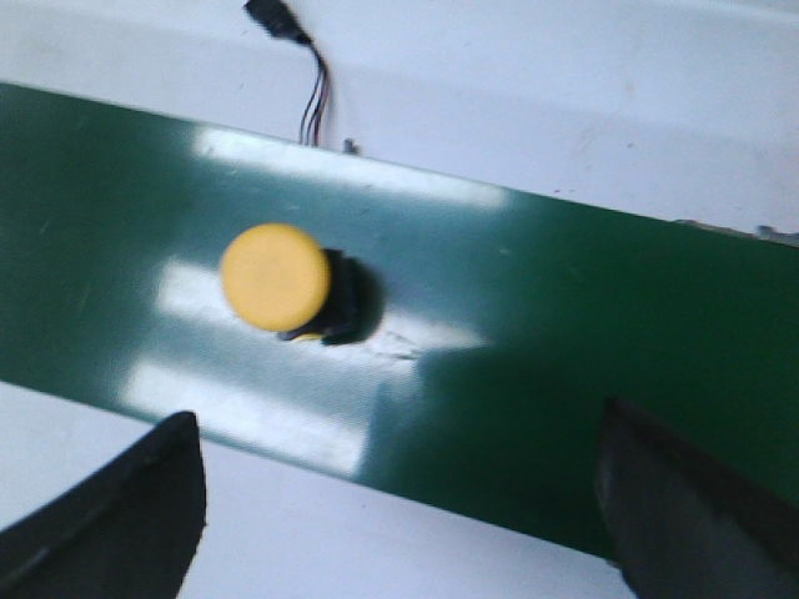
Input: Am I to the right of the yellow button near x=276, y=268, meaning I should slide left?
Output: Yes
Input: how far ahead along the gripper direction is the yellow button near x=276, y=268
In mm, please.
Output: 85 mm
